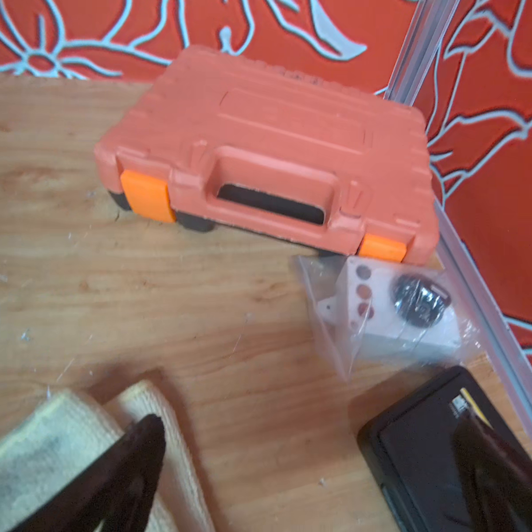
Measured from the fingertips, the cloth seen at x=13, y=460 is 15.4 centimeters away.
